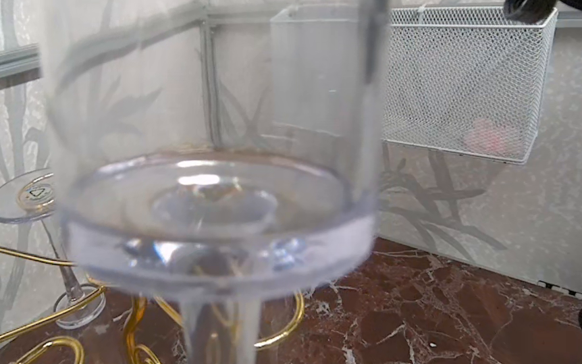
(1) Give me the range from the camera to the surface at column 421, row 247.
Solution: 84.9 cm
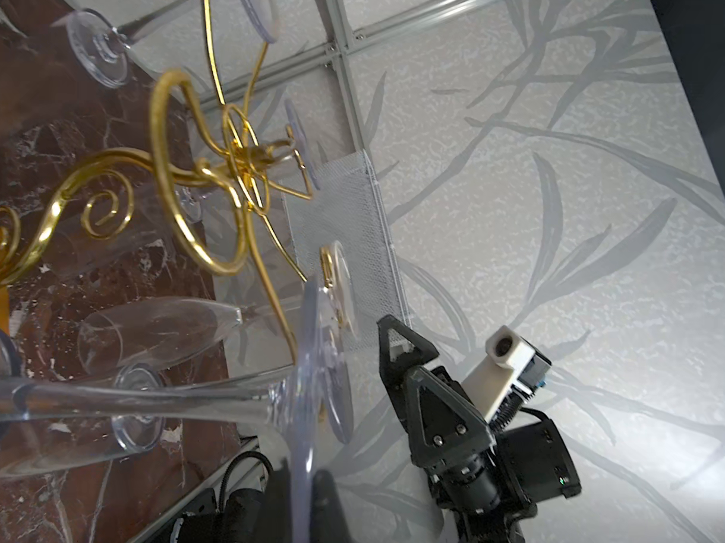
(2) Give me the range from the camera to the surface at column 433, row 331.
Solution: 83.2 cm
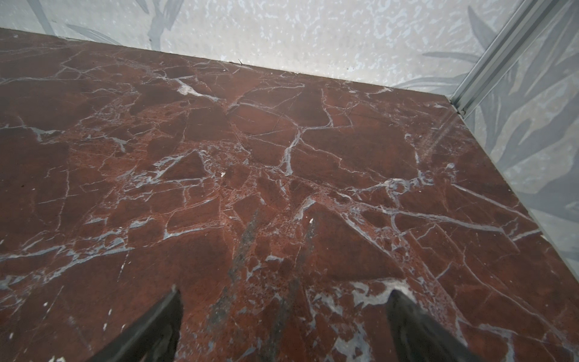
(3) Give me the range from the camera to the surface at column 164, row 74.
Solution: 32.1 cm
